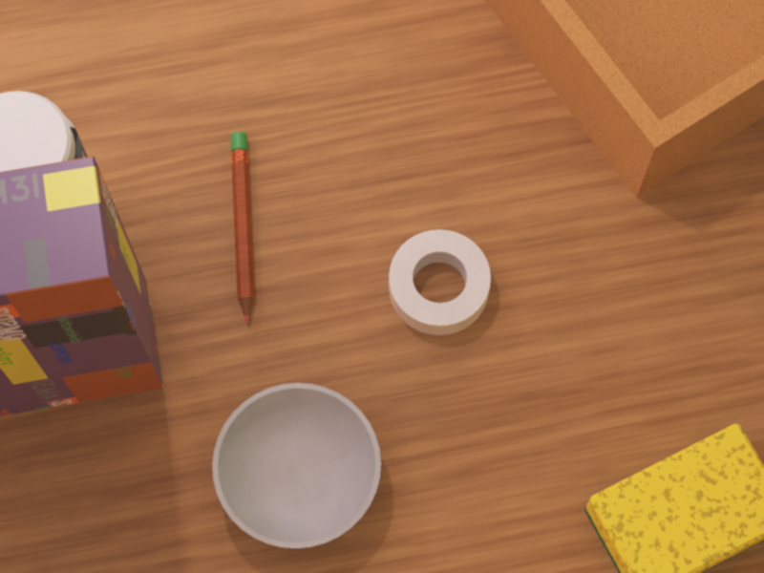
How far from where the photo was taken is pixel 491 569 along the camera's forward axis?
3.063 feet

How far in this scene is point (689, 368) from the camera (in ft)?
3.187

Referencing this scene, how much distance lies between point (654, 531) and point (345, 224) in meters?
0.259

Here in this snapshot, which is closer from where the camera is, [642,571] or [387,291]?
[642,571]

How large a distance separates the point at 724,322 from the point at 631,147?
0.386 ft

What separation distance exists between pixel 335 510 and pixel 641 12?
36.9 centimetres

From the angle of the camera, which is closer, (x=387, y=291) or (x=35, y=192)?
(x=35, y=192)

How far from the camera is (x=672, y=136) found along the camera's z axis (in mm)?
938

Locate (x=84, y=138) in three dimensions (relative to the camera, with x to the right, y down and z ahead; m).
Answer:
(-0.183, -0.091, 1.020)

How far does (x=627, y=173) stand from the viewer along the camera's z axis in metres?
0.996

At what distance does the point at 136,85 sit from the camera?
103.2cm

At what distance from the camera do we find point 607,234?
0.999 metres

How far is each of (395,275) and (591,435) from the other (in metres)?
0.146

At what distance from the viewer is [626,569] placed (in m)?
0.910

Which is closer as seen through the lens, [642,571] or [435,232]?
[642,571]

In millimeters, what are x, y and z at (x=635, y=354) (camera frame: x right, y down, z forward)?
(149, 40, 974)

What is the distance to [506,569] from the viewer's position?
0.934 m
